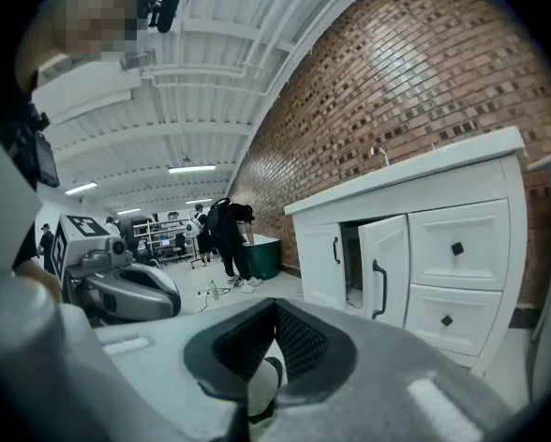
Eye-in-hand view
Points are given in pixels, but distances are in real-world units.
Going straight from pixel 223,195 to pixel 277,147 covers four hundred ten centimetres.
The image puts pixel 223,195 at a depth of five hundred thirty-seven centimetres.
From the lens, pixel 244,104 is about two hundred nineteen centimetres away.
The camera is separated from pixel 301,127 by one hundred thirty-seven centimetres.
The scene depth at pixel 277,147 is one hundred eighty-four centimetres.
